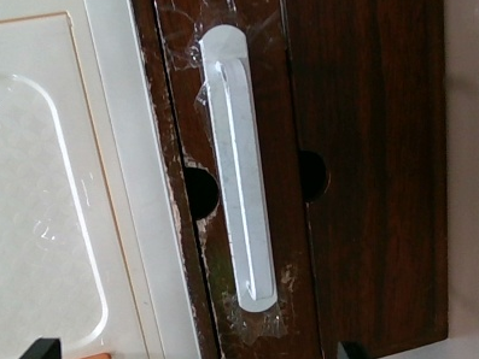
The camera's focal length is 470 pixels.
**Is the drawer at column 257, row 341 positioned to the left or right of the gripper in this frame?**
I'd say right.

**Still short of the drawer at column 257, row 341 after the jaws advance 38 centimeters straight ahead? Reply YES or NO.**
NO

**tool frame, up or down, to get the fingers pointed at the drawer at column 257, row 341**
Move down.

